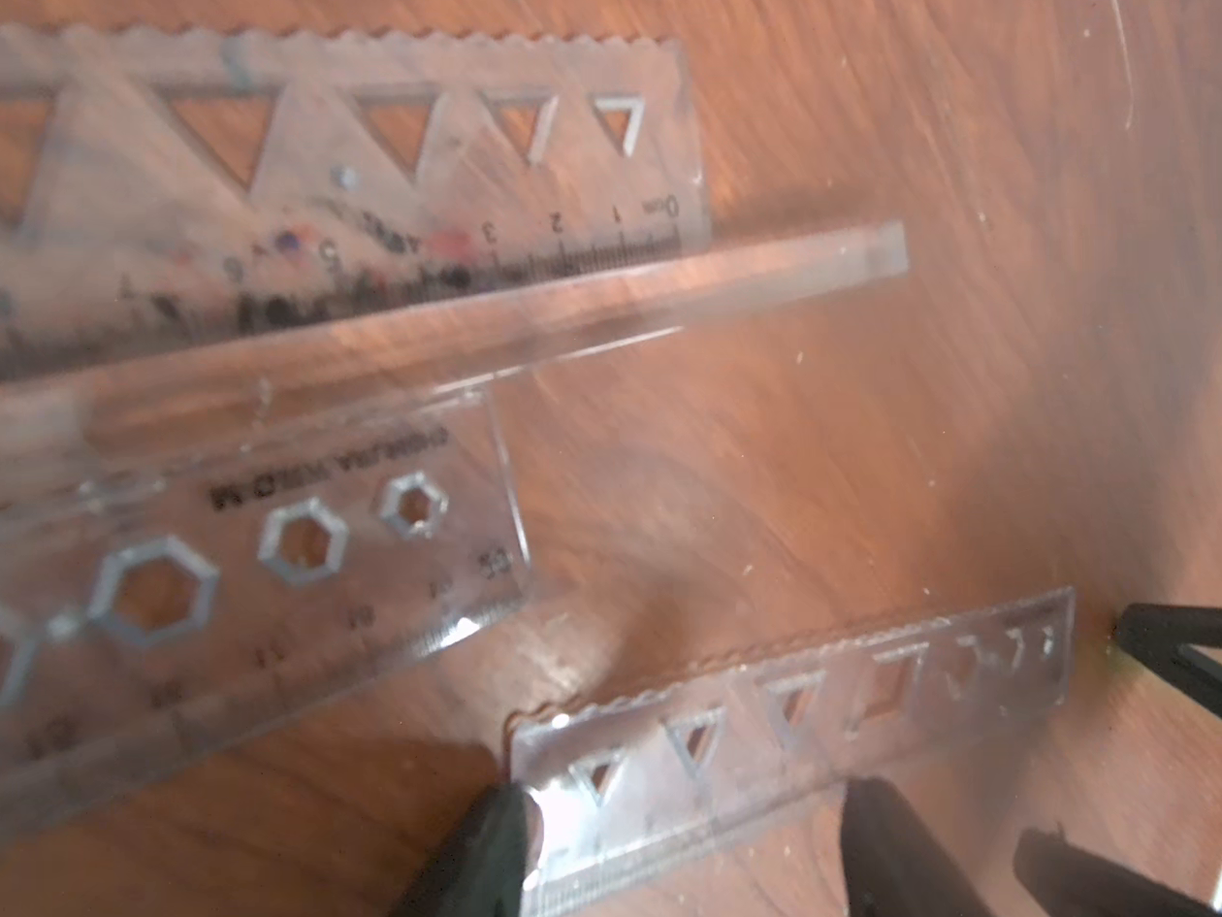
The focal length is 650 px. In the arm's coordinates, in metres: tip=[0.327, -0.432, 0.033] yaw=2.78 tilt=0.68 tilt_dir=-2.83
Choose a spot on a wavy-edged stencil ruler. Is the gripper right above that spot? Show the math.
Wavy-edged stencil ruler: pixel (74, 197)
Going straight down, the gripper lands at: (645, 748)
Error right in the image ≈ -0.066 m
Error up in the image ≈ 0.075 m
Image right, in the arm's axes = (cos(yaw), sin(yaw)) = (cos(2.78), sin(2.78)) = (-0.935, 0.354)
Image up, in the arm's axes = (-sin(yaw), cos(yaw)) = (-0.354, -0.935)
Move = error right × image right + error up × image up = -0.066 × (-0.935, 0.354) + 0.075 × (-0.354, -0.935) = (0.035, -0.093) m
Goal = tip + move = (0.327, -0.432) + (0.035, -0.093) = (0.362, -0.525) m
Distance to move = √(0.035² + (-0.093)²) = 0.099 m
Lined up (within 0.02 m)? 0.099 ≥ 0.02, so no
